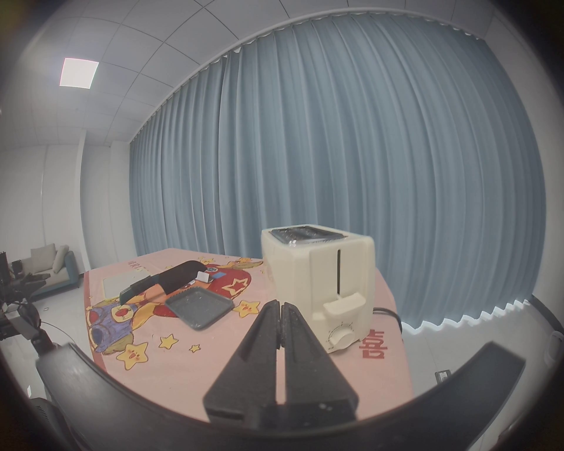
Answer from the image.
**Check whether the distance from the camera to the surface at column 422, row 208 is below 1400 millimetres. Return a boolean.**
true

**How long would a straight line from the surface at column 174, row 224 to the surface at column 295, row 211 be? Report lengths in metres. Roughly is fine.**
Estimated: 1.57 metres.

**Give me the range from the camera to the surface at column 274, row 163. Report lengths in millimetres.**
Close to 1081 millimetres.

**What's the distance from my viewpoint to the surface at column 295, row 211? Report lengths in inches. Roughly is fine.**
Close to 42 inches.

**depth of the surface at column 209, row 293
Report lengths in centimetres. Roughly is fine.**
Close to 34 centimetres.

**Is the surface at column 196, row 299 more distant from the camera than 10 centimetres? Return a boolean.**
true

